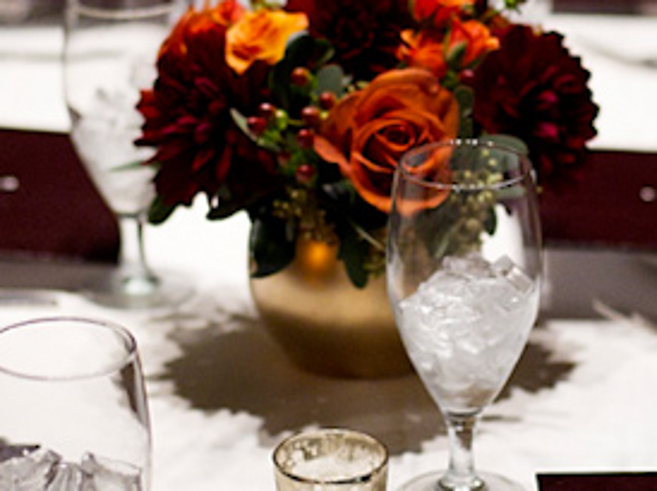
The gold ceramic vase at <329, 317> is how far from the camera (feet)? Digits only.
5.5
